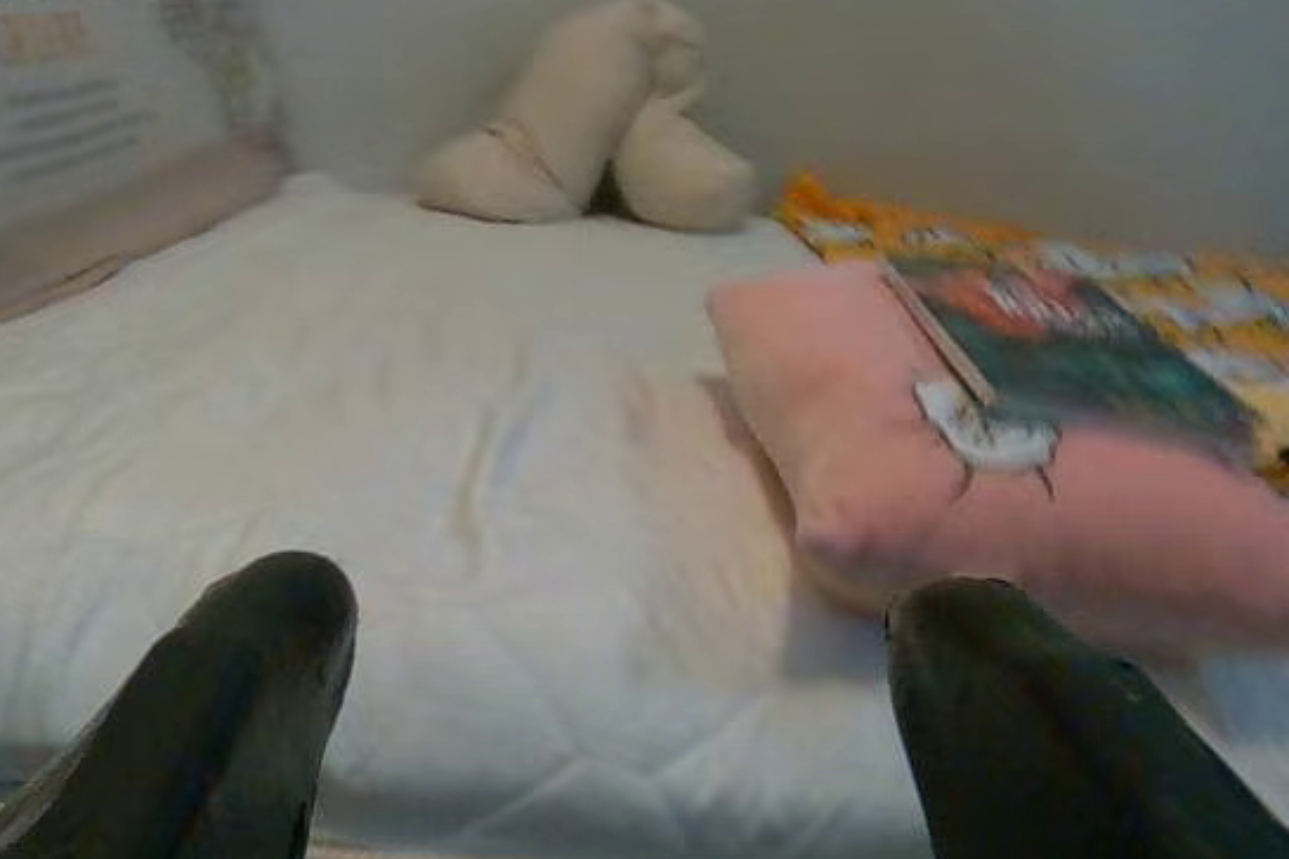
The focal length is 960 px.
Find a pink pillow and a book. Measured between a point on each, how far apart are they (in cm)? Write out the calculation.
Pink pillow: pixel (1155, 546), depth: about 47.8 cm
Book: pixel (1035, 338), depth: about 57.0 cm
Gap in the image plane: about 12.4 cm
Depth gap = 57.0 - 47.8 = 9.2 cm
Distance = sqrt(gap in the image plane^2 + depth gap^2) = sqrt(12.4^2 + 9.2^2) = 15.4 cm
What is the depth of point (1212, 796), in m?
0.063
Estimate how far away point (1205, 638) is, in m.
0.481
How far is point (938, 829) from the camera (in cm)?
9.1
